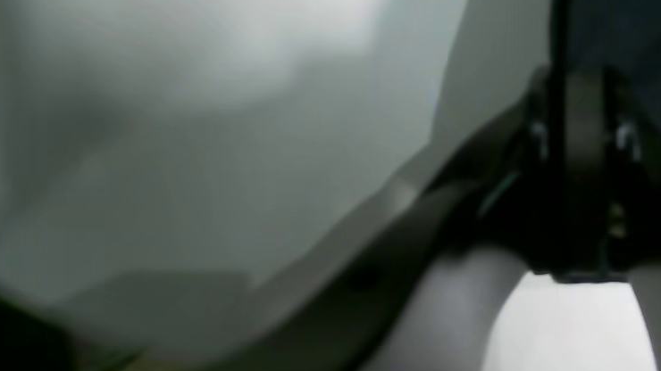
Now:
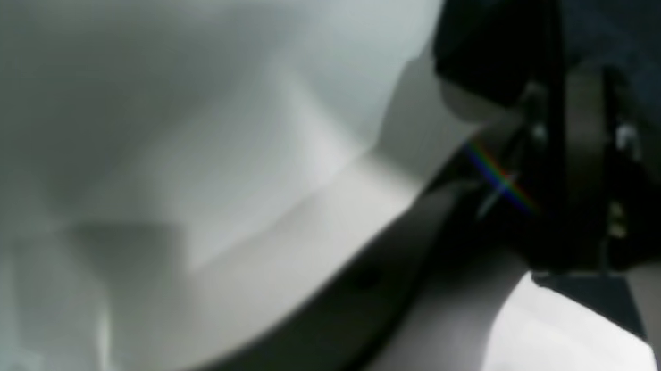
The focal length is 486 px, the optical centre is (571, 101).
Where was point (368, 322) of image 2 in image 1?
on the gripper
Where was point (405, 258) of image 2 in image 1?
on the gripper
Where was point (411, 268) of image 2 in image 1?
on the gripper
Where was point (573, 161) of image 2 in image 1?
on the gripper
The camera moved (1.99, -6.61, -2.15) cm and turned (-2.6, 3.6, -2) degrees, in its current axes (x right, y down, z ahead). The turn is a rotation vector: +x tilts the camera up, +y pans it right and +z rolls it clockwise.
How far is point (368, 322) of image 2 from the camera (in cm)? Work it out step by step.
Match in image 1: it moves with the camera, so can't triangulate
Depth by eye ≈ 5.5 cm
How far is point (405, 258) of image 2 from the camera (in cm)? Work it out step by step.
Match in image 1: it moves with the camera, so can't triangulate
Depth by eye ≈ 6.5 cm
